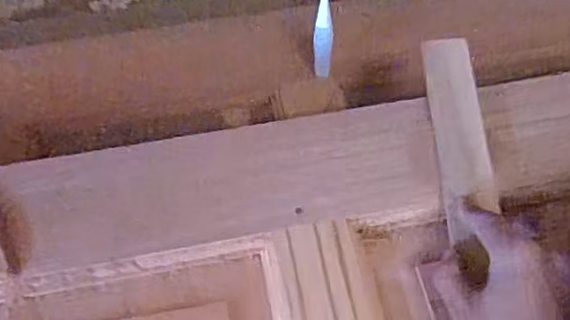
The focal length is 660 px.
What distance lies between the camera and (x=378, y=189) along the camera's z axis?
0.49 metres

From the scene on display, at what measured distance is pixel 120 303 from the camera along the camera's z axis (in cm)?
45.7

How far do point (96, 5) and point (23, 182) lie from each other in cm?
46.8

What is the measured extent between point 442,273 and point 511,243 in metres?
0.05

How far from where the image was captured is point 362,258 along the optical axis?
467 millimetres

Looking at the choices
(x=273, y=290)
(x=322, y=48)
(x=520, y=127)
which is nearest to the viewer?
(x=273, y=290)

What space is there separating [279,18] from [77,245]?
1.916 ft

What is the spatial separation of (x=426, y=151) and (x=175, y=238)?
0.652ft

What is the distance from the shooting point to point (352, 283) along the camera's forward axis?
1.483 ft

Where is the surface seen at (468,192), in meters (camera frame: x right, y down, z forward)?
(0.129, 0.023, 0.461)

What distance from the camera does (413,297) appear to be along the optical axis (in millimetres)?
452

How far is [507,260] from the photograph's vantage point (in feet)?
1.26

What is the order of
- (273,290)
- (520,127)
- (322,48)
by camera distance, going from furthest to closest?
1. (322,48)
2. (520,127)
3. (273,290)

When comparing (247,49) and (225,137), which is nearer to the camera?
(225,137)

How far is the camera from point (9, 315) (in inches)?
17.75

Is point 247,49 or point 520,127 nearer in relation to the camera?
point 520,127

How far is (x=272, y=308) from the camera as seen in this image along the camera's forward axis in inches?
17.54

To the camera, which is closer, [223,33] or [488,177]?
[488,177]

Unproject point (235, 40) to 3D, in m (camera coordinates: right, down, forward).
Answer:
(-0.072, -0.174, 0.984)

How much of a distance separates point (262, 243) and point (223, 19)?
22.37 inches

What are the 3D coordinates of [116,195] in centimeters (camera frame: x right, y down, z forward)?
(-12.3, 2.6, 48.9)

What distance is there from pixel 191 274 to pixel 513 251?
22.0 centimetres

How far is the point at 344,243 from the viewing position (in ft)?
1.53
